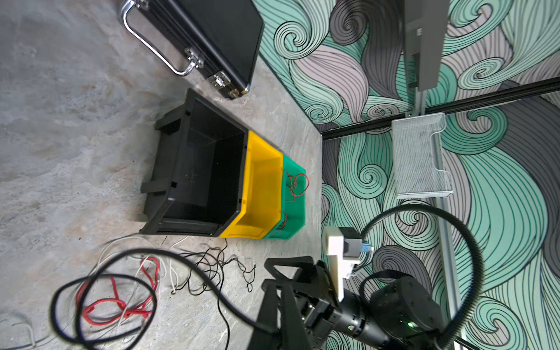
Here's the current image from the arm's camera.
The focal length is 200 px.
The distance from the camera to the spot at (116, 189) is 24.8 cm.
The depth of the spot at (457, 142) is 69.7 cm.
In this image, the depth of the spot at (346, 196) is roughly 86.1 cm.
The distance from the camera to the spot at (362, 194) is 83.0 cm.
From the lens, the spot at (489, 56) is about 54.4 cm away.
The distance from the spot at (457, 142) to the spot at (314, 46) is 59.9 cm.
